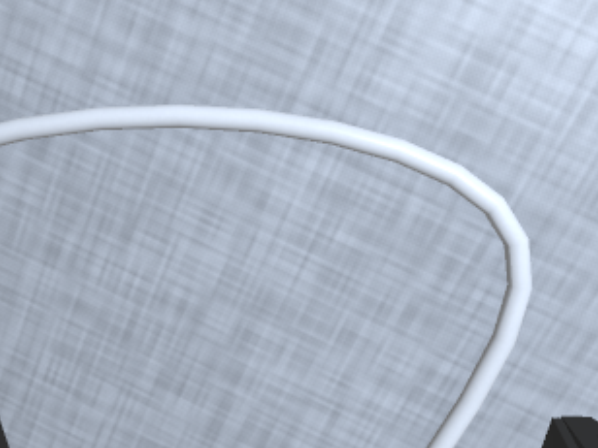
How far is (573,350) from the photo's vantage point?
133 mm

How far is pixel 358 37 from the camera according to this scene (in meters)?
0.125

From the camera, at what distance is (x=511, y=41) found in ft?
0.401

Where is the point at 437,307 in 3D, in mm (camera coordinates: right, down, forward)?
(31, 19, 134)

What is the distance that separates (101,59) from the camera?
0.130 m

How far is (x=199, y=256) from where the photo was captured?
0.136 metres

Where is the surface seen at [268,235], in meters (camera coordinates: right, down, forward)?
(-0.007, 0.003, 0.134)

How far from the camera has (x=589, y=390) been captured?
0.441 feet

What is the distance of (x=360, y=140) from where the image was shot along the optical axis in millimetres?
123

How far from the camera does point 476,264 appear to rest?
0.431 feet

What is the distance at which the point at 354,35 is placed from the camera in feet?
0.408

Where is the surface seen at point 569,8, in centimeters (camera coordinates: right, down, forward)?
(5.2, -4.1, 12.0)
